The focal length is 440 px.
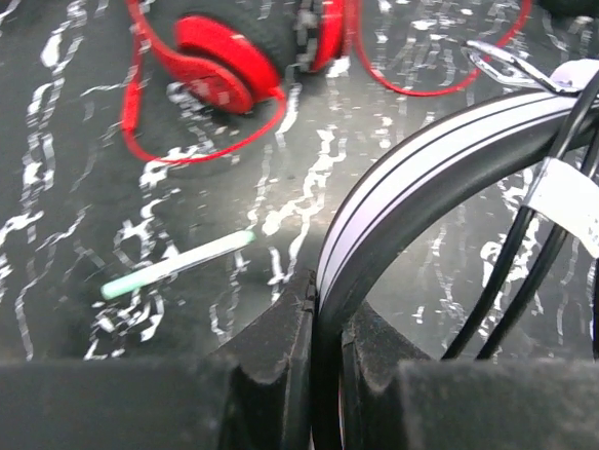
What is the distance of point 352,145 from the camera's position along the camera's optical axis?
1.350 feet

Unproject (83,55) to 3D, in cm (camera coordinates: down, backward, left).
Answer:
(-13.9, -37.9, 17.7)

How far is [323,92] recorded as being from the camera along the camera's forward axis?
41.1cm

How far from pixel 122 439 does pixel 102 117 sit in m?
0.390

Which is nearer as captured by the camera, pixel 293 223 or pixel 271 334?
pixel 271 334

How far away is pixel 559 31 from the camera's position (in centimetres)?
46.5

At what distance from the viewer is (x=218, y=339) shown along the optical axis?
376 millimetres

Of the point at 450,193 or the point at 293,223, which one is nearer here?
the point at 450,193

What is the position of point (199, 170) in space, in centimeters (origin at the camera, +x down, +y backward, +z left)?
(-4.7, -38.6, 8.4)

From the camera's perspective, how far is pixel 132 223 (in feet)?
1.224

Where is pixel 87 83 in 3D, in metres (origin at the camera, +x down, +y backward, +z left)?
(-0.116, -0.377, 0.173)

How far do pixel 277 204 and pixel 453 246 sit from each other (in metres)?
0.175

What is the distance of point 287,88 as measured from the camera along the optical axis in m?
0.406

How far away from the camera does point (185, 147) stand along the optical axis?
1.266 feet

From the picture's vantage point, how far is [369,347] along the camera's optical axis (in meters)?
0.082

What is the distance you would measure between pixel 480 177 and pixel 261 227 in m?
0.308

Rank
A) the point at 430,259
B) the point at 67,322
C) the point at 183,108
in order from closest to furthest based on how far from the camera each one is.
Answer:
the point at 67,322 < the point at 183,108 < the point at 430,259

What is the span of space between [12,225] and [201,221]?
14.1cm

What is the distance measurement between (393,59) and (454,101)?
0.244 feet

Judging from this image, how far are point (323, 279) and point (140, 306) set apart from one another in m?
0.295

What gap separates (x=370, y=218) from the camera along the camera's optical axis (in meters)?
0.101

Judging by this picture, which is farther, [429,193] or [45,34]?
[45,34]

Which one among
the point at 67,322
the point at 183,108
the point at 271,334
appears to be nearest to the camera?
the point at 271,334
